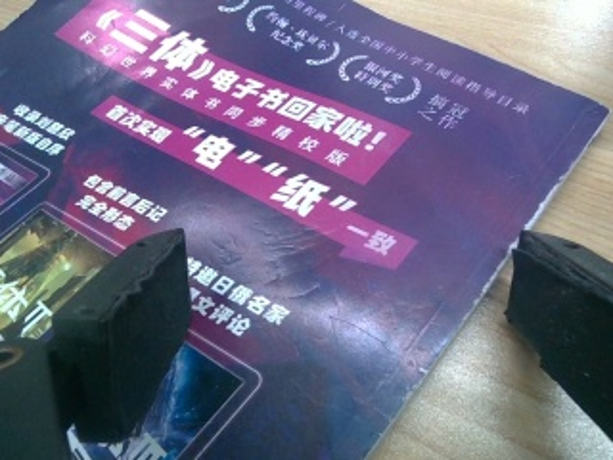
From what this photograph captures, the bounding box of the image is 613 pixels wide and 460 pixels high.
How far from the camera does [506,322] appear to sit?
0.099 m

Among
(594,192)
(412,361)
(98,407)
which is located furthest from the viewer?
(594,192)

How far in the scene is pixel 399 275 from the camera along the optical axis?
0.099 m

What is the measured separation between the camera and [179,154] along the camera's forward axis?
0.126m

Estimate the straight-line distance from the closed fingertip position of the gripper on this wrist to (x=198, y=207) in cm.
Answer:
4.3

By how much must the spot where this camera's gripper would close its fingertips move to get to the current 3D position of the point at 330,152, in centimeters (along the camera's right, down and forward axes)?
(-0.4, -3.1, 0.7)

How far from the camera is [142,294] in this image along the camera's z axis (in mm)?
69

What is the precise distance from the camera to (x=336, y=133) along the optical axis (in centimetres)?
12.3

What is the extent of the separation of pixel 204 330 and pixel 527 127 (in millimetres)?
103

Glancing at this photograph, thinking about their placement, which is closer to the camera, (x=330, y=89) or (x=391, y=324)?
(x=391, y=324)

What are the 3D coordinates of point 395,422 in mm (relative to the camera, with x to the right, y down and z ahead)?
(20, 43, 91)

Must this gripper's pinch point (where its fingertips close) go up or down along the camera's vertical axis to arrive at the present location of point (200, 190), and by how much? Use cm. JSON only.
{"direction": "up", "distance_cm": 2.0}

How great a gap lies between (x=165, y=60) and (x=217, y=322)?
0.322 feet

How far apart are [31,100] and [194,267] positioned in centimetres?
9.2

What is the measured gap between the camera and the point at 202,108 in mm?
134

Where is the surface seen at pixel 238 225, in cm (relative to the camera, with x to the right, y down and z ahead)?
(-1.8, -0.1, 11.1)

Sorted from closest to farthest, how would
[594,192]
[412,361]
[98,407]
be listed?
[98,407] → [412,361] → [594,192]

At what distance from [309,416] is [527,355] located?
0.052 metres

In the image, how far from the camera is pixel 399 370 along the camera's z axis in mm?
89

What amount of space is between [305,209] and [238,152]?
2.9 cm

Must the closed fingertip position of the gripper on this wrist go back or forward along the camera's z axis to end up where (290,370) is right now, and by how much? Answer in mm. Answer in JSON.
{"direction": "back", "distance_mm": 21}

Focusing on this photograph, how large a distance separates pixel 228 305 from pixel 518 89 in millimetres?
105

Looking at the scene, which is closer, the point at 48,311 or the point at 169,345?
the point at 169,345

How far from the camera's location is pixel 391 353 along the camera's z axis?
91mm

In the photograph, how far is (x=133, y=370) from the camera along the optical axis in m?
0.066

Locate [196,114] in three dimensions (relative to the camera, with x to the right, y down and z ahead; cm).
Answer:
(-3.5, -3.7, 13.3)

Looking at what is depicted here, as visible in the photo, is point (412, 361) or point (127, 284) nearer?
point (127, 284)
